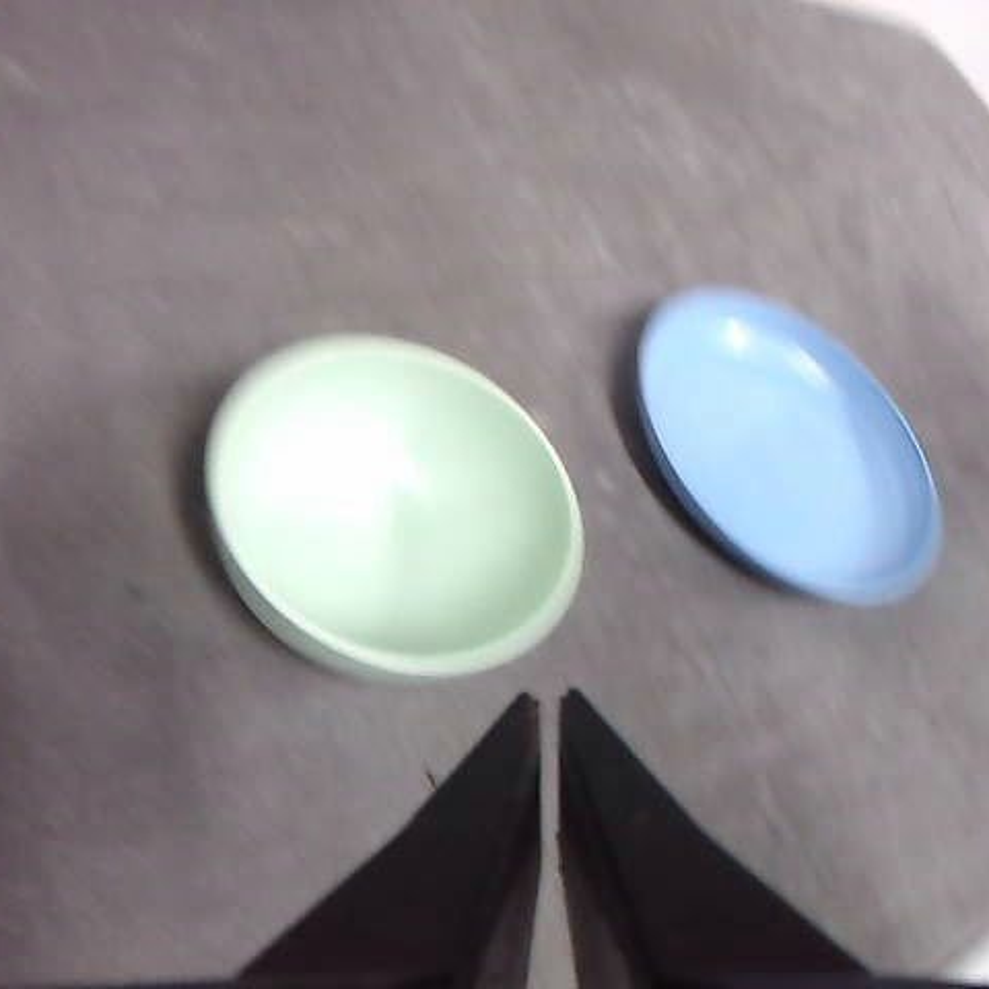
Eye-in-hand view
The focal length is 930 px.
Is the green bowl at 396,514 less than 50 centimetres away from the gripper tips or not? yes
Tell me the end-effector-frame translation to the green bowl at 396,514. left: 6.4 centimetres, down: 6.8 centimetres and forward: 24.7 centimetres
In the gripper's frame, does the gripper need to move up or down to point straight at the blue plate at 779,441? down
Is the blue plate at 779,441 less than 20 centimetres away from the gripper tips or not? no
